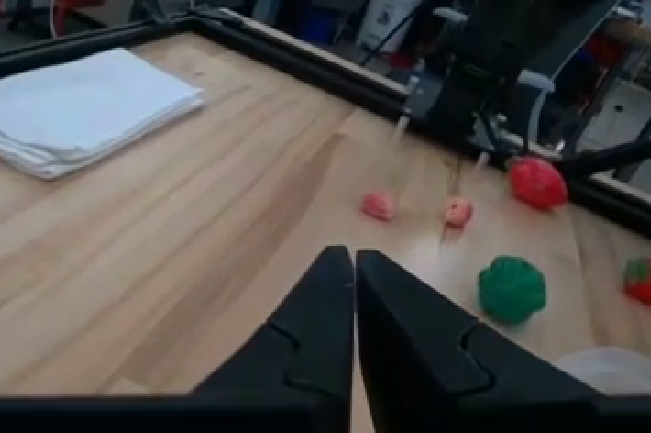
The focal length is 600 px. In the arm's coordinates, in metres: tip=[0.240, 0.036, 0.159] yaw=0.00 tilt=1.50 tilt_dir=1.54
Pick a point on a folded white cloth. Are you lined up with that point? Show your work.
Folded white cloth: at (66, 105)
Spot straight below the gripper: below the picture
Offset right in the picture ≈ -0.158 m
Offset up in the picture ≈ 0.370 m
Picture right, in the arm's axes = (cos(yaw), sin(yaw)) = (cos(0.00), sin(0.00)) = (1.000, 0.000)
Picture up, in the arm's axes = (-sin(yaw), cos(yaw)) = (0.000, 1.000)
Move = offset right × picture right + offset up × picture up = -0.158 × (1.000, 0.000) + 0.370 × (0.000, 1.000) = (-0.158, 0.370) m
Goal = tip + move = (0.240, 0.036) + (-0.158, 0.370) = (0.082, 0.406) m
Distance to move = √((-0.158)² + 0.370²) = 0.402 m
Lined up (within 0.02 m)? 0.402 ≥ 0.02, so no
